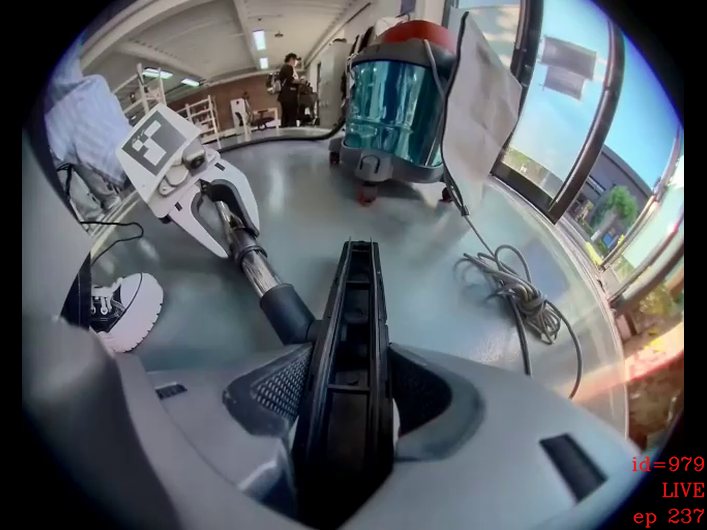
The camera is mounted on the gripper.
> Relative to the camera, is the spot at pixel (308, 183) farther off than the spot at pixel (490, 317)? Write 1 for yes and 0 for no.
1
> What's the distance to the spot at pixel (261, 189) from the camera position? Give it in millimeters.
The camera is 366 mm from the spot at pixel (261, 189).
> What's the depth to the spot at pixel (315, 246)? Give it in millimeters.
Estimated at 247 mm.
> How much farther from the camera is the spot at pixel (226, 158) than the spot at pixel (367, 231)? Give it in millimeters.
Depth difference is 366 mm.
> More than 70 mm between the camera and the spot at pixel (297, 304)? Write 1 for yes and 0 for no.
1
